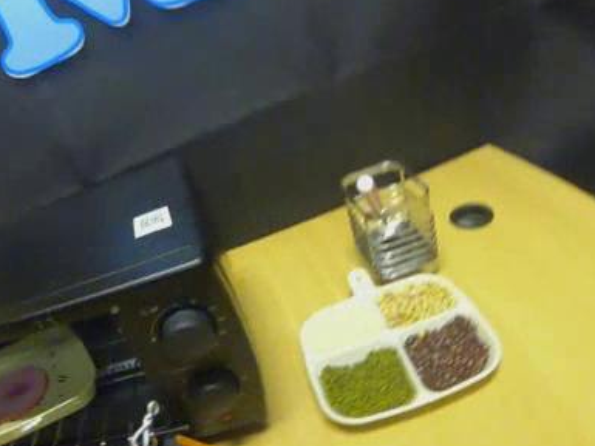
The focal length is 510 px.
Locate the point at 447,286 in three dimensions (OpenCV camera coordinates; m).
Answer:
(0.157, 0.065, 0.483)

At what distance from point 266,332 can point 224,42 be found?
37.6 cm

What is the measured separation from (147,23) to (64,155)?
0.701ft

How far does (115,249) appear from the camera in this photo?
0.348 meters

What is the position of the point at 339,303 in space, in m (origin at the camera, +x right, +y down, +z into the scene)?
(0.046, 0.088, 0.502)

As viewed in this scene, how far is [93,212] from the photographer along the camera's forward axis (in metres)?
0.436

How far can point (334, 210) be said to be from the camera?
2.338ft

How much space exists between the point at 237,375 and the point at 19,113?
17.09 inches

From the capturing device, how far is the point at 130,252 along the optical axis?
0.336 metres

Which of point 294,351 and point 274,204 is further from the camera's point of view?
point 274,204

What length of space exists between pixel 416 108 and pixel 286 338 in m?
0.400

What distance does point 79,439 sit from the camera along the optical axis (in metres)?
0.335

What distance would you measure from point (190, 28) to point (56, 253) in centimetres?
35.2

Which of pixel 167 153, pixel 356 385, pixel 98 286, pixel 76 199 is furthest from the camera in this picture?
pixel 167 153

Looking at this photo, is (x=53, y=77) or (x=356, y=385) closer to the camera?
(x=356, y=385)

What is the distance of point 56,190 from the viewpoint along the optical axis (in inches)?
22.31

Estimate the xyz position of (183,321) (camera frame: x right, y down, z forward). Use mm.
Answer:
(-71, 72, 307)

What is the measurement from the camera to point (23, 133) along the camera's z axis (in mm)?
526

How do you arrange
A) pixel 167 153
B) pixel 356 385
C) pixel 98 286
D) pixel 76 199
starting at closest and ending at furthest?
pixel 98 286
pixel 356 385
pixel 76 199
pixel 167 153

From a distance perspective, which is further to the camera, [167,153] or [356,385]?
[167,153]

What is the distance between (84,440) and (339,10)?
0.606 m

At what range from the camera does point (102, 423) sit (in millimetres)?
347

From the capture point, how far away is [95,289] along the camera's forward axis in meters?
0.298
